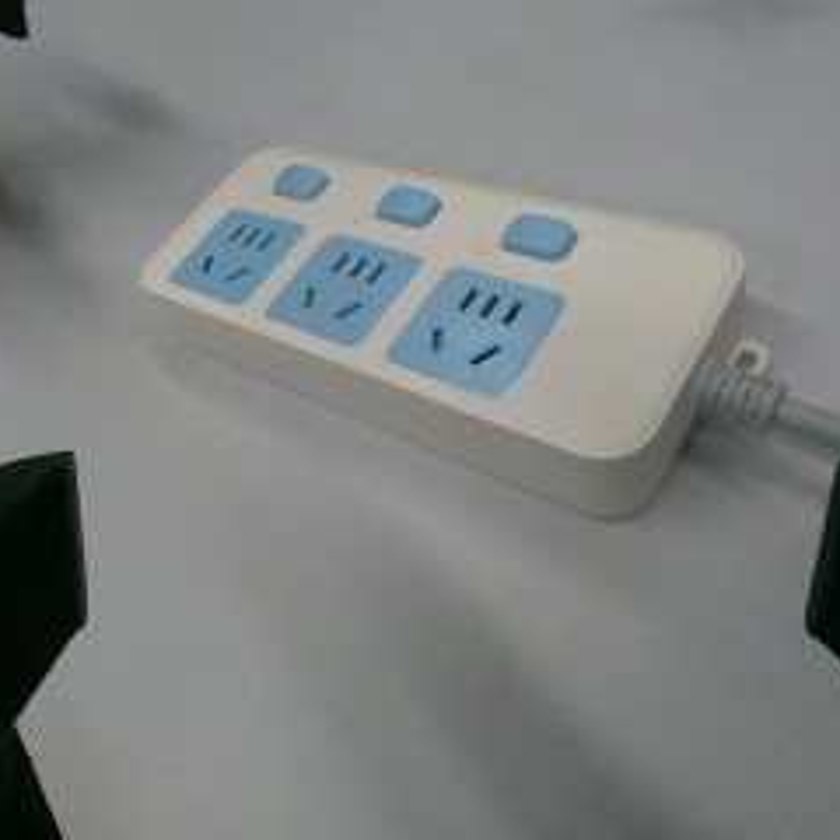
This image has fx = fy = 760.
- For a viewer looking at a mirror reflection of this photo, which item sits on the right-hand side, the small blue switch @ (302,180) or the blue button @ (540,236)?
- the small blue switch
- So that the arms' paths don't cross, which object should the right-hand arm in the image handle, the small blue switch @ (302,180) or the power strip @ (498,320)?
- the power strip
